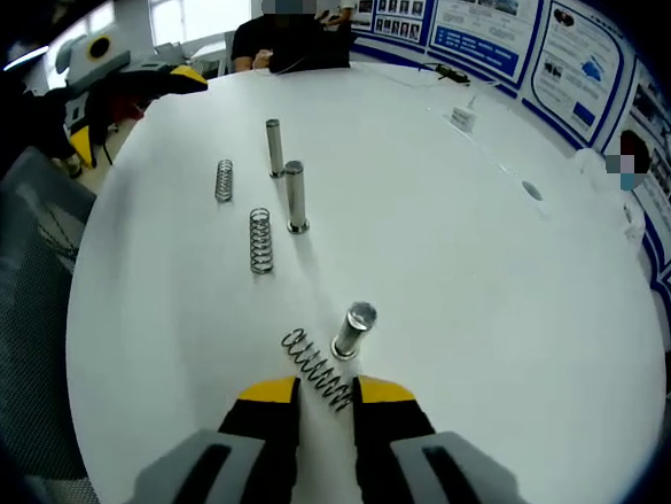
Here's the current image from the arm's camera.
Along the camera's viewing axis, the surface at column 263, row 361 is 12.6 cm out.
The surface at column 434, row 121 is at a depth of 34.6 cm.
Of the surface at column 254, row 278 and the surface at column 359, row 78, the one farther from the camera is the surface at column 359, row 78.
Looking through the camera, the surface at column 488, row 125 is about 39.9 cm away.
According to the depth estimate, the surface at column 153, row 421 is 9.0 cm from the camera.
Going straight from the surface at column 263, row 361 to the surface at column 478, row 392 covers 14.1 cm.
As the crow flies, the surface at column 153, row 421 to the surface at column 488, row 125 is 66.8 cm.
